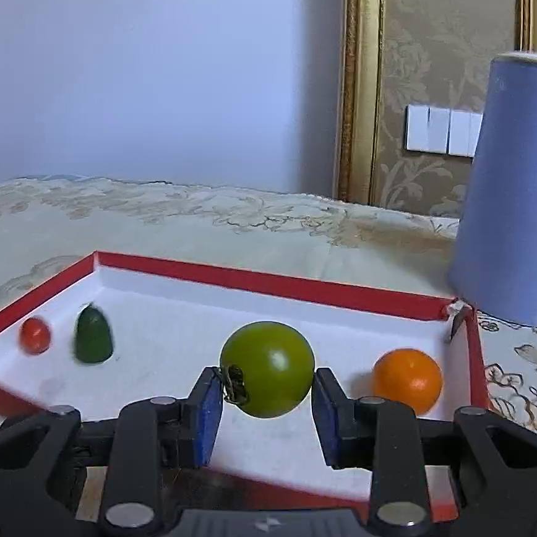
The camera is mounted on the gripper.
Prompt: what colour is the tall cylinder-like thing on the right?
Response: It's a muted purplish blue.

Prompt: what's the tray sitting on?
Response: It's on a table covered with a pale floral-patterned cloth.

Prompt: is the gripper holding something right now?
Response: Yes, it's holding a round green tomato between its fingers.

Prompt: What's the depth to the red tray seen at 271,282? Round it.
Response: Somewhere near 36 cm.

